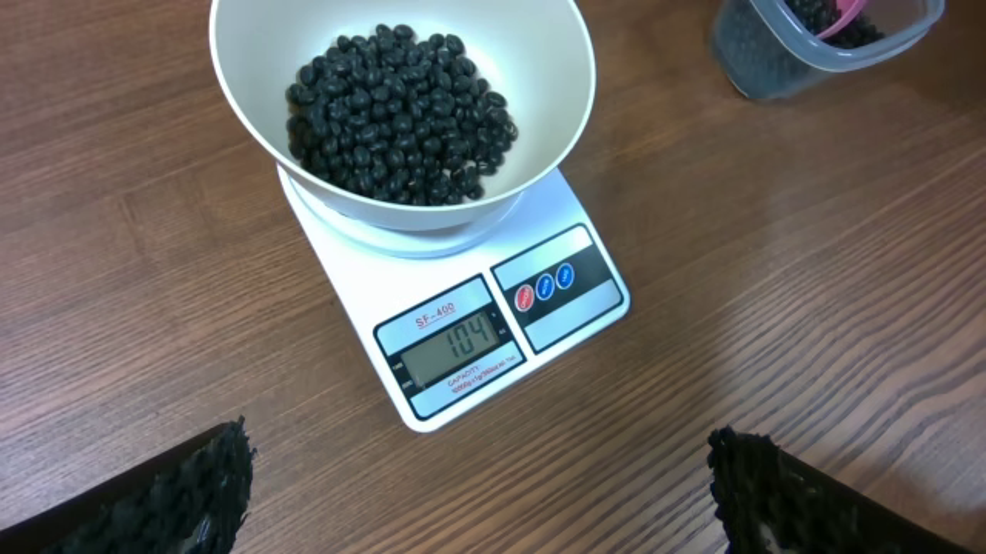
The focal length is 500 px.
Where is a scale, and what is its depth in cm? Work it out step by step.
Pixel: (478, 297)
Endpoints: (344, 306), (567, 185)
Size in pixels = sqrt((567 - 344)^2 + (306 - 185)^2) = 254 px
Physical size ≈ 14.9 cm
Distance from the camera = focal length * physical size / size in pixels = 500 * 14.9 / 254 = 29.3 cm
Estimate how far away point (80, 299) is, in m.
0.253
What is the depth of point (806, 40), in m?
0.321
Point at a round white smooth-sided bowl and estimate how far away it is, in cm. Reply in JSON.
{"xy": [526, 36], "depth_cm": 27.7}
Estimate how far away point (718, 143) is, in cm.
37.4
